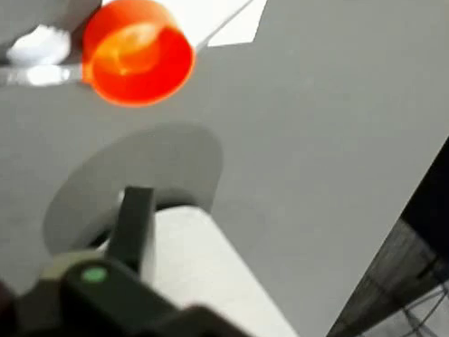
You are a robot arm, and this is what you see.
[request] If a marble started at the round orange-red measuring cup and rolled straight toward the right edge of the photo, would it cross the photo's centre line?
[reply] yes
[request] Would pulling the round orange-red measuring cup toward the smooth white cylinder @ x=214, y=279 mean dragging it to the left in the image?
[reply] no
